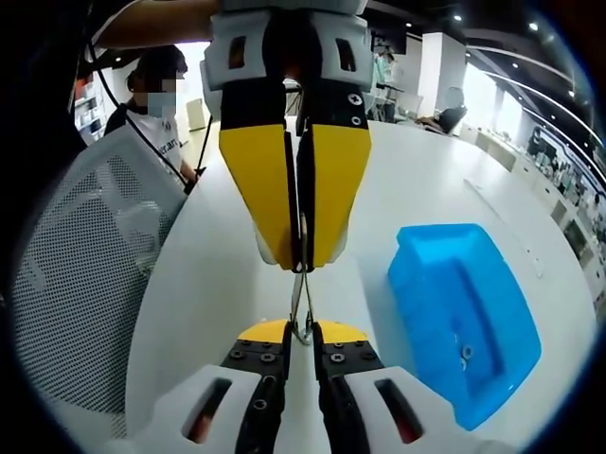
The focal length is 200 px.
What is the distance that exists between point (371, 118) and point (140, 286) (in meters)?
2.528

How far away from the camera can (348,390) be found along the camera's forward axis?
4.8 cm

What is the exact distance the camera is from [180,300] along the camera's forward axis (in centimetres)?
15.2

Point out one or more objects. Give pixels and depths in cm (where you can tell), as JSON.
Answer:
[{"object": "container", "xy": [436, 275], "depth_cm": 17.3}, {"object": "seated person", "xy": [156, 94]}, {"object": "mesh chair", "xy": [84, 284]}, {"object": "thin silver tweezers", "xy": [301, 299]}]

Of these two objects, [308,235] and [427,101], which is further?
[427,101]

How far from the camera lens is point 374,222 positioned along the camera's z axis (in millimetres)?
235

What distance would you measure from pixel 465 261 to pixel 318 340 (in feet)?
0.664

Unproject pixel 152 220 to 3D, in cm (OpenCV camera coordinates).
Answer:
(-20.1, -1.4, 21.0)

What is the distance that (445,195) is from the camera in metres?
0.295

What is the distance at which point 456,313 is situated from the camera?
0.141 meters

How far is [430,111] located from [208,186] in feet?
13.607

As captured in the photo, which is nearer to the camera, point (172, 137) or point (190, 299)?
point (190, 299)

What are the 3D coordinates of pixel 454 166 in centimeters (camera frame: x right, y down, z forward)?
(39.9, -17.3, 40.6)

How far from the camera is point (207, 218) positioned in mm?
234

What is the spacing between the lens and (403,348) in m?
0.127

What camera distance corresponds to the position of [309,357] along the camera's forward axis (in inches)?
4.98

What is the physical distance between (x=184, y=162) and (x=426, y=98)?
4141 mm

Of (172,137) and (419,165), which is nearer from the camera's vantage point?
(419,165)
